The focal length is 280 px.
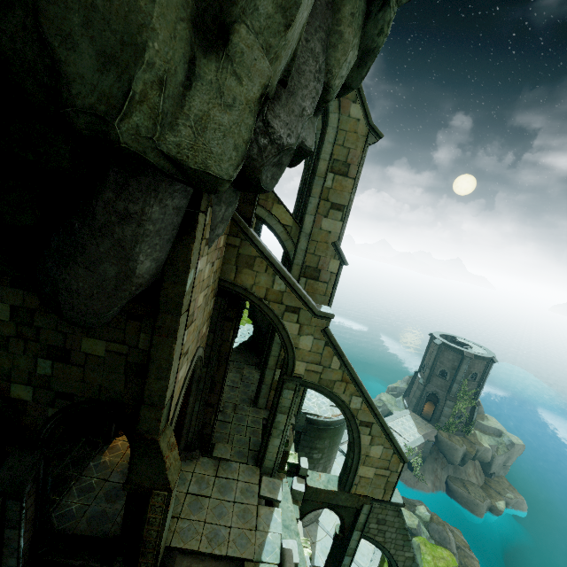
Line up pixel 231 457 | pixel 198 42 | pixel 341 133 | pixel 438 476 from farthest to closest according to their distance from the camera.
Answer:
pixel 438 476 > pixel 341 133 > pixel 231 457 > pixel 198 42

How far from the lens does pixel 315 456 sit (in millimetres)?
17531

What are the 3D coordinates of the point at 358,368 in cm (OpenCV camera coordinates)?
(1943, 2218, 7356)

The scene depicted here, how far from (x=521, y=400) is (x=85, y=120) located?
9935 cm

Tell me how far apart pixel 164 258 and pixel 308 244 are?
925cm

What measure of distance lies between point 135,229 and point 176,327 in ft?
8.10

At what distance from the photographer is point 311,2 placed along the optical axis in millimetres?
5418

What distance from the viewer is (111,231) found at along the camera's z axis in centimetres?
522

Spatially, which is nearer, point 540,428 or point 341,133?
point 341,133

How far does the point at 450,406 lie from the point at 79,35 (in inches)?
1586

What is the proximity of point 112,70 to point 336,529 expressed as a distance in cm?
1815

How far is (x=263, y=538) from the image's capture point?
31.7 feet

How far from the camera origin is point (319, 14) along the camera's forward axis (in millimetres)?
6262

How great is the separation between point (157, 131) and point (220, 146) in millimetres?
1042

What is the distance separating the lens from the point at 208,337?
36.2 ft

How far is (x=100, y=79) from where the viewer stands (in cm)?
381

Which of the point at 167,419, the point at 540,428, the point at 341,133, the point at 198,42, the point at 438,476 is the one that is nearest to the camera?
the point at 198,42

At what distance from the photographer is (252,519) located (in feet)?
33.3

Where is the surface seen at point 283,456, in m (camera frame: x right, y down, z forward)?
(-0.02, 8.20, 13.43)

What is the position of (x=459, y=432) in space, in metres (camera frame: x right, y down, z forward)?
(20.70, 17.57, 33.38)

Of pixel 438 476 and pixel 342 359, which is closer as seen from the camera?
pixel 342 359

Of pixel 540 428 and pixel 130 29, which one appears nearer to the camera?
pixel 130 29

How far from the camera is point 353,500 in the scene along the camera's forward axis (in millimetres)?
12719
